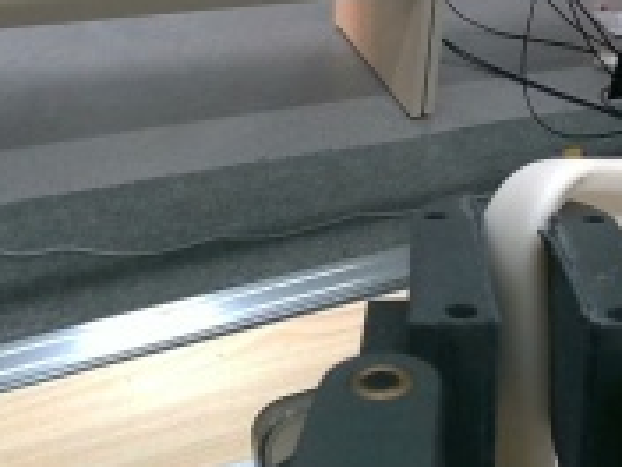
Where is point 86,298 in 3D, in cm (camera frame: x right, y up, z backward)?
(-38.7, -11.5, -145.0)

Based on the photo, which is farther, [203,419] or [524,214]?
[203,419]

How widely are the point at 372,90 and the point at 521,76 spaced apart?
0.426m

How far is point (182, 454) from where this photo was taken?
392 millimetres

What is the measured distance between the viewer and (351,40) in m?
2.200

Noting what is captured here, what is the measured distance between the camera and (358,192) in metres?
1.672

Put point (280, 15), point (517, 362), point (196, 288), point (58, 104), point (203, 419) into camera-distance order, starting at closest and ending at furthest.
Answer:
1. point (517, 362)
2. point (203, 419)
3. point (196, 288)
4. point (58, 104)
5. point (280, 15)

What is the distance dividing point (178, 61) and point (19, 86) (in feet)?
1.285

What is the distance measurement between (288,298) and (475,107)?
82.8 centimetres

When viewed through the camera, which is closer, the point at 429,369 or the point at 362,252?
the point at 429,369

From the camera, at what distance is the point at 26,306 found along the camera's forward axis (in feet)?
4.740

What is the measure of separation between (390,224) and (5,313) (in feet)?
2.351

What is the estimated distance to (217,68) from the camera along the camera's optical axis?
2119 millimetres

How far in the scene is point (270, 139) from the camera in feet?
6.046

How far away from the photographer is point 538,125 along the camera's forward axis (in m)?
1.878

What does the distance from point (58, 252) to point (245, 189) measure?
0.384 meters

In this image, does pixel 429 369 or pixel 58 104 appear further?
pixel 58 104

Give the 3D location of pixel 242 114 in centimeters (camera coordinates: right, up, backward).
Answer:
(-16.0, 29.1, -193.1)

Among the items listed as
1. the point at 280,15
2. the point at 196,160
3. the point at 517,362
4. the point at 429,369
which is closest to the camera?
the point at 429,369

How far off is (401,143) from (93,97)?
0.780 metres

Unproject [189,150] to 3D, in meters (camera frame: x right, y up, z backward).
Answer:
(-0.267, 0.190, -1.814)

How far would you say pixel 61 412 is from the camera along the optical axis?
1.370ft

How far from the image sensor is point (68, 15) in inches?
60.67
